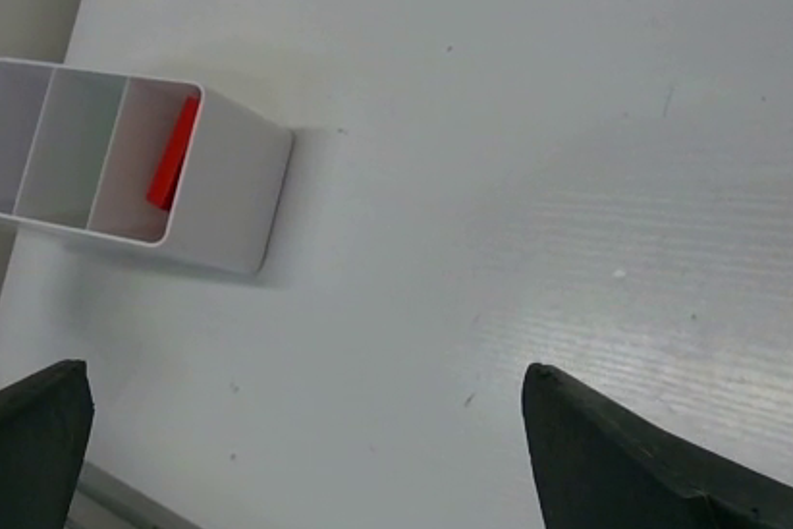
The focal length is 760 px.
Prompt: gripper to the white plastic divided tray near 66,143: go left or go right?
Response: left

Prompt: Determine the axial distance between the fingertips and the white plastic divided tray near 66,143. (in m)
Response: 0.275 m

